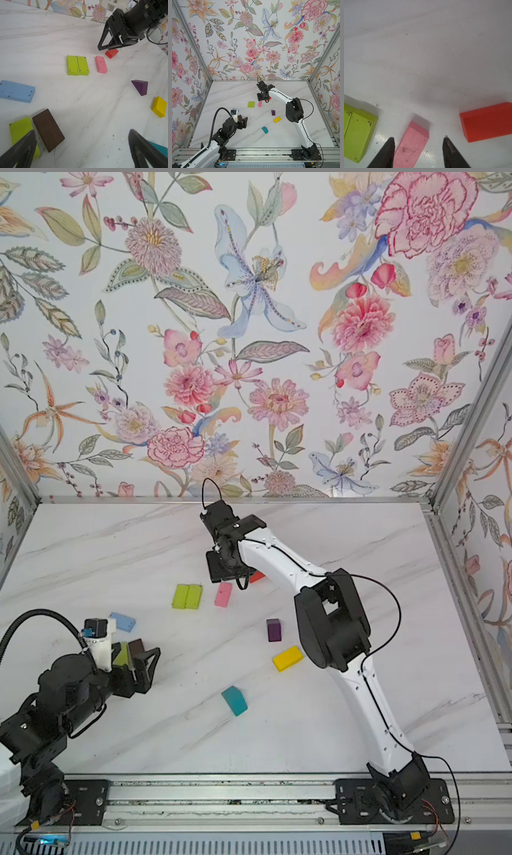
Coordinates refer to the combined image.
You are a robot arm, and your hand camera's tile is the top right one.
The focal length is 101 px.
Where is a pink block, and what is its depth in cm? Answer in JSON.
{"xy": [411, 148], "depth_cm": 12.6}
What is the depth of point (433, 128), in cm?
13.7
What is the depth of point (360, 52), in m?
0.139
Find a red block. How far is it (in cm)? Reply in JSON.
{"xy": [491, 122], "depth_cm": 11.4}
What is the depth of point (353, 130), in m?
0.133
